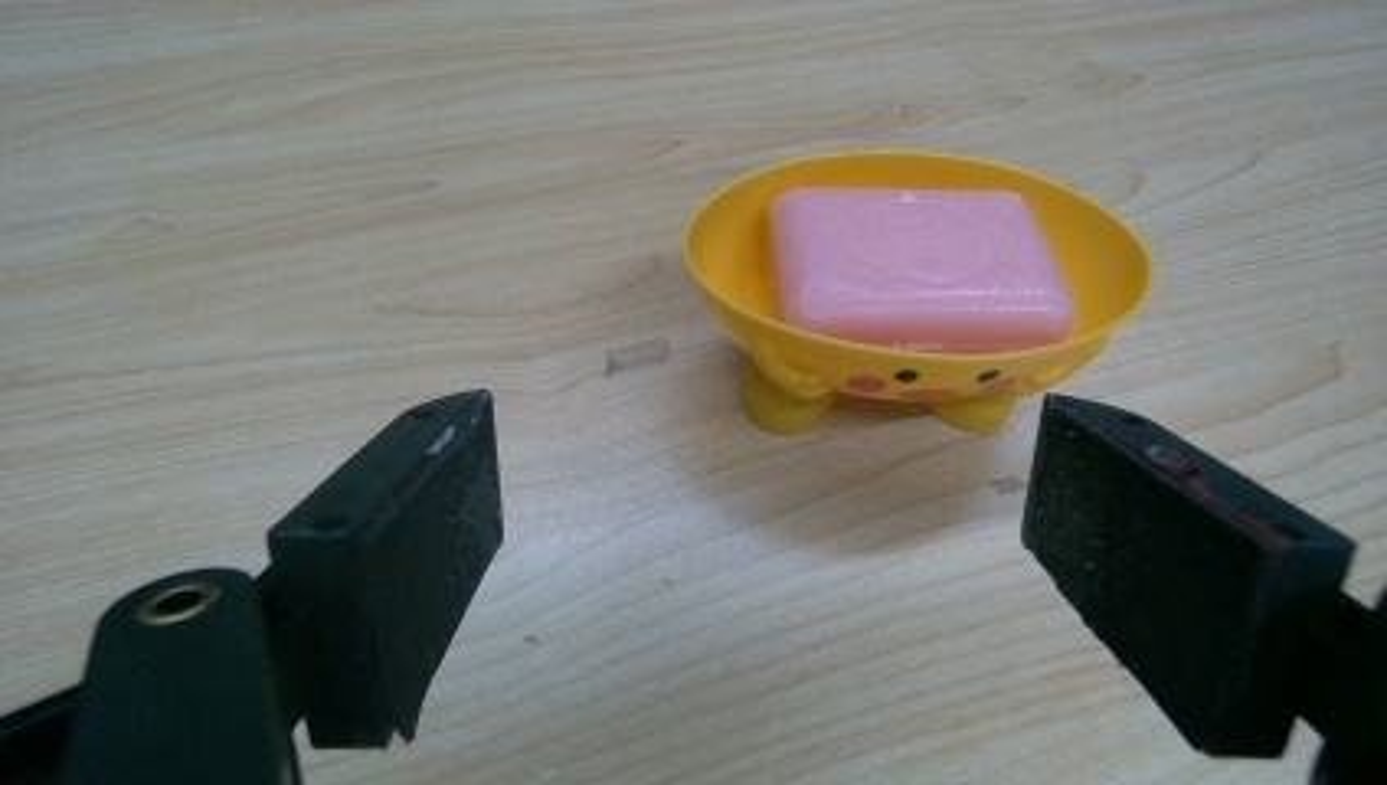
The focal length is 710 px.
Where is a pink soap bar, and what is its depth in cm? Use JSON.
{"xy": [917, 269], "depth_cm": 18.4}
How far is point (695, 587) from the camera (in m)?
0.193
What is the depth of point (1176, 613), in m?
0.072
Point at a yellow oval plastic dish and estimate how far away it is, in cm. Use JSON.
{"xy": [806, 367], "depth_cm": 18.0}
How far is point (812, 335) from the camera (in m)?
0.169
